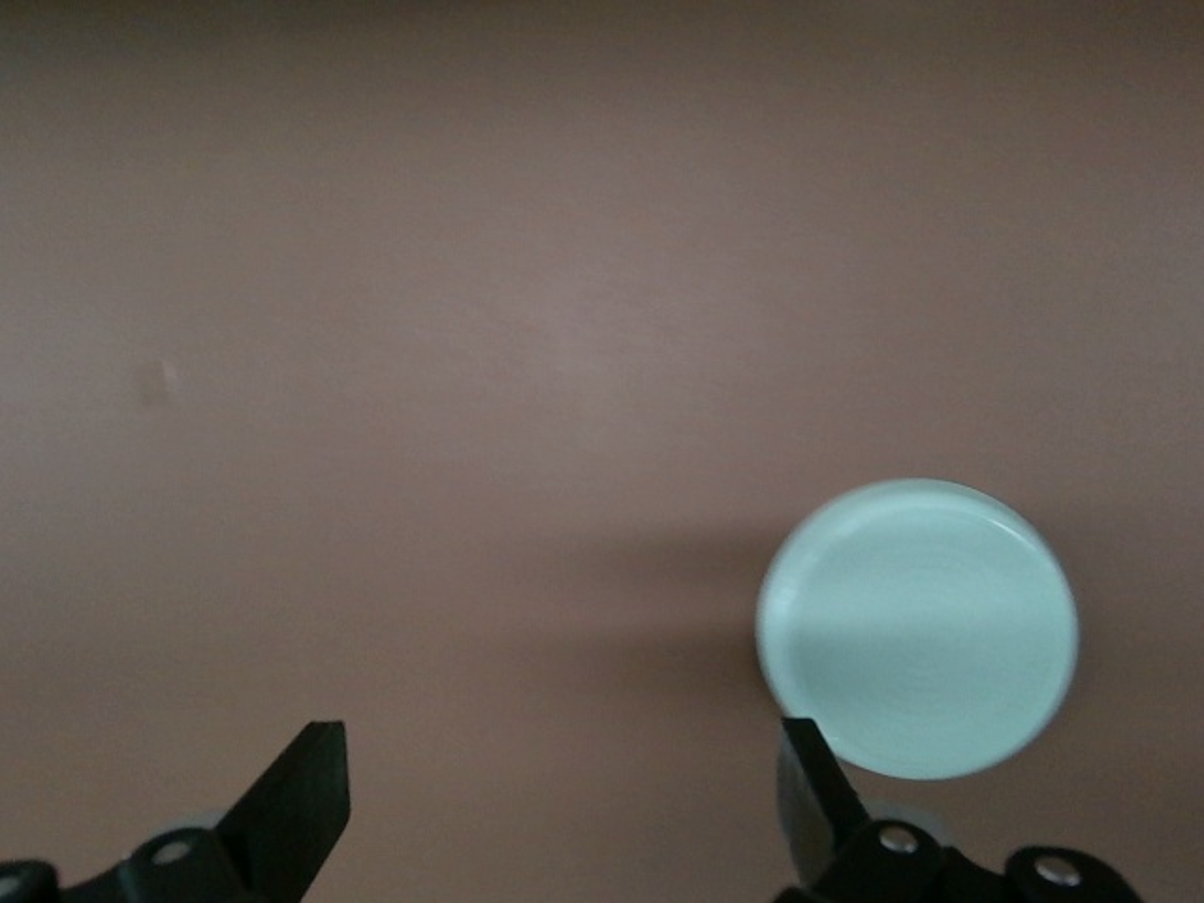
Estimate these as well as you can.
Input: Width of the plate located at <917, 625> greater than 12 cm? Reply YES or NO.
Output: YES.
